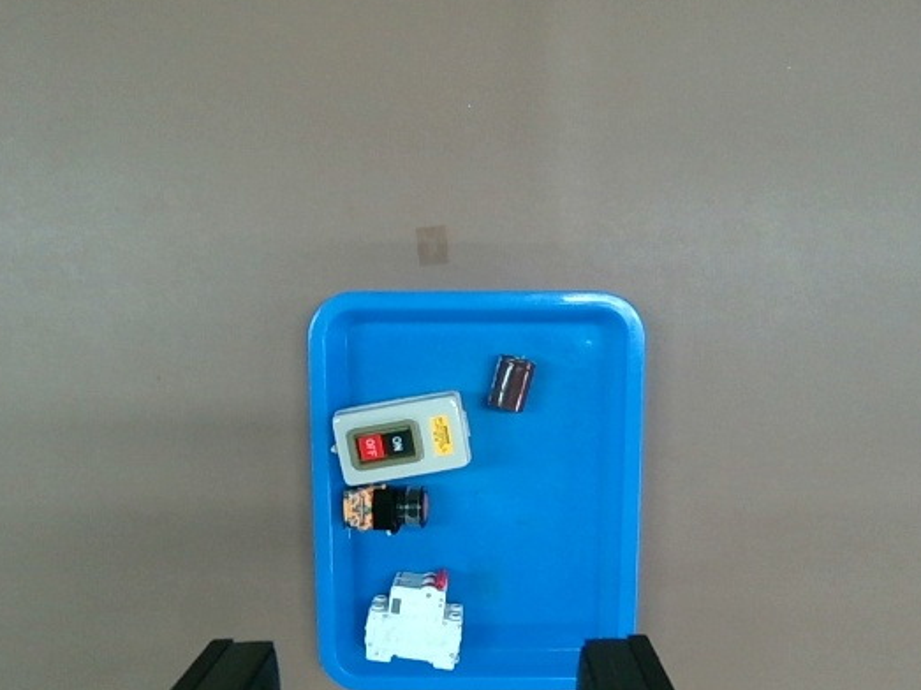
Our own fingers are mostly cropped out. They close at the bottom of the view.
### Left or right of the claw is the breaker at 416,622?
Looks like left.

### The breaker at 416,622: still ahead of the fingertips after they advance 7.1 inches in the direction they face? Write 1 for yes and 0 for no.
1

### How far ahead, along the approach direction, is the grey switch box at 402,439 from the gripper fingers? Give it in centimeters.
35.3 centimeters.

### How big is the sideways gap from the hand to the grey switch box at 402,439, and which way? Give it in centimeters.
For the grey switch box at 402,439: 4.3 centimeters to the left.

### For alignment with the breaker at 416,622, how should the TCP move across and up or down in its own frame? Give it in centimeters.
To center the breaker at 416,622 on the tool axis, the gripper moves 3.6 centimeters to the left and 13.8 centimeters down.

